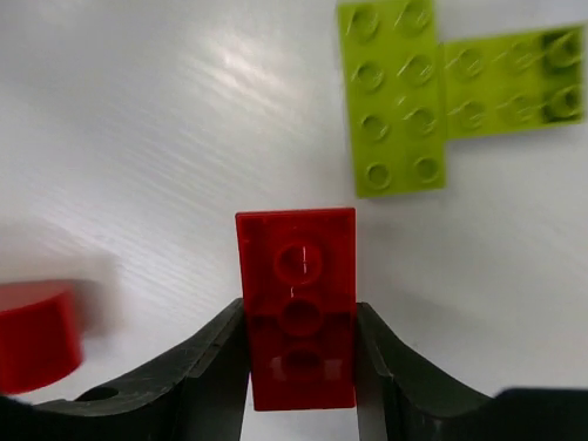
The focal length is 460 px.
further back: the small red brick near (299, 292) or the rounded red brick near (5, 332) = the rounded red brick
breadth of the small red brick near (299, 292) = 31 mm
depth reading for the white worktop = 171 mm
